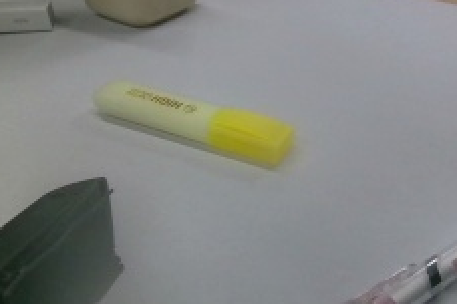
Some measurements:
(1) Sliding the pen located at 419,280 away from the highlighter located at 192,123? Push it right or left, as the camera sees it?
Solution: right
(2) Would a robot that believes the pen located at 419,280 is further left than the highlighter located at 192,123 in this view be mistaken?
Solution: yes
(3) Suppose a person claims the highlighter located at 192,123 is closer to the lens than the pen located at 419,280. Is that person right or wrong?
Solution: wrong
